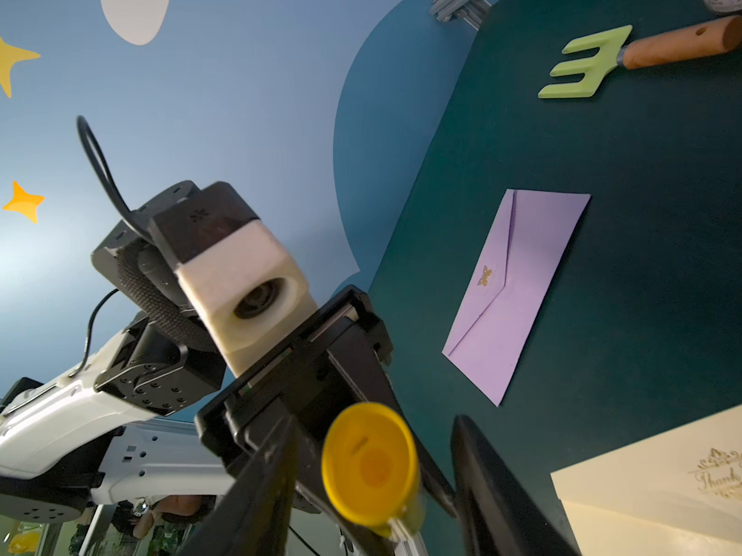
To center on the lilac envelope located at [537, 217], the arm must translate right.
In the pointing direction, the distance still to close between the jaws and the lilac envelope located at [537, 217] is 277 mm.
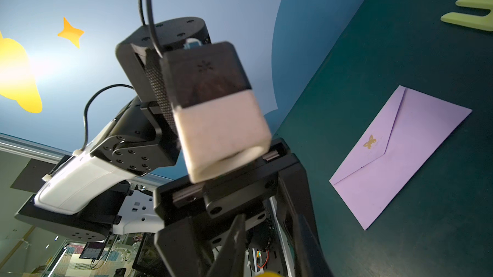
To center on the lilac envelope located at [416, 120], the arm must translate right.
In the pointing direction, the distance still to close between the jaws and the lilac envelope located at [416, 120] is 208 mm.
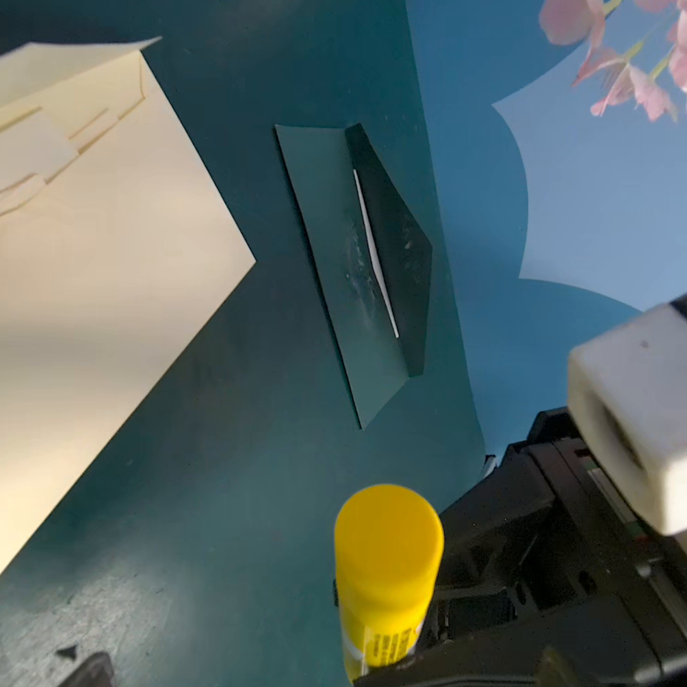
To center on the yellow glue stick located at [389, 524], the arm must translate right.
In the pointing direction, the distance still to close between the jaws and the green envelope located at [339, 176] is 350 mm.
